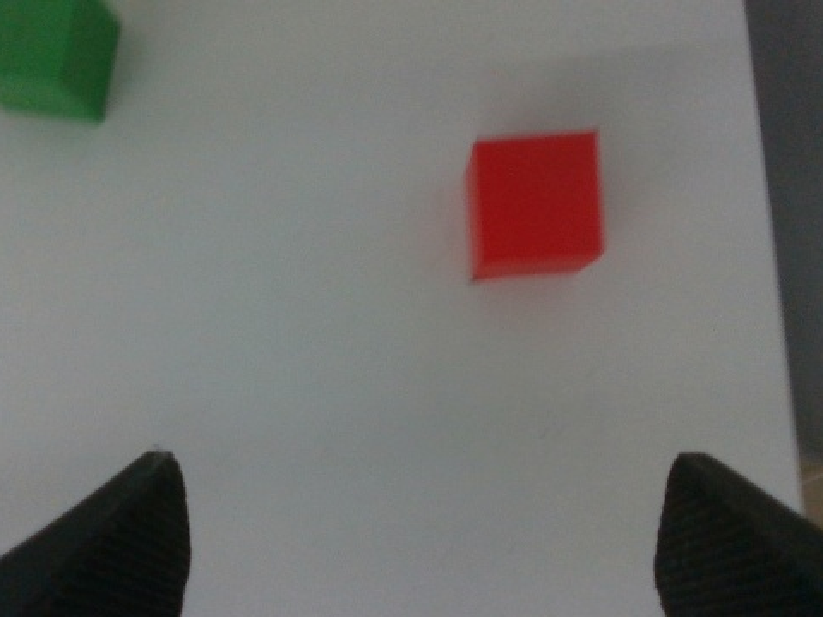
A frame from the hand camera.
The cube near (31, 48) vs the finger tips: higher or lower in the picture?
higher

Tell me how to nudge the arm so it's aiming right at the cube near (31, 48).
6.0 inches left; 2.5 inches up

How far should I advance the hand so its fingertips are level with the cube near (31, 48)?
9.4 inches

